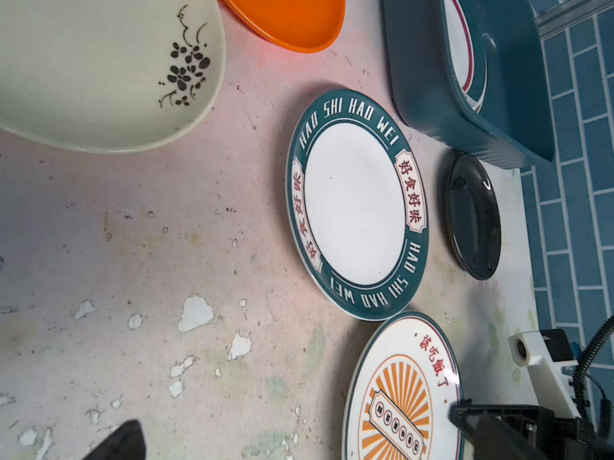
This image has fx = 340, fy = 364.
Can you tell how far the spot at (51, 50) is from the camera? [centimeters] 16.5 centimeters.
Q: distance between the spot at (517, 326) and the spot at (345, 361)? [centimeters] 39.5 centimeters.
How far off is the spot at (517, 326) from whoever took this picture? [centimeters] 52.2 centimeters.
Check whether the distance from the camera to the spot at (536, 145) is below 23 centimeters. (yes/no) No.
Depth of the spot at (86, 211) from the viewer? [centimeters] 16.6 centimeters.
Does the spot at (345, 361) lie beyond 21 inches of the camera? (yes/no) No.
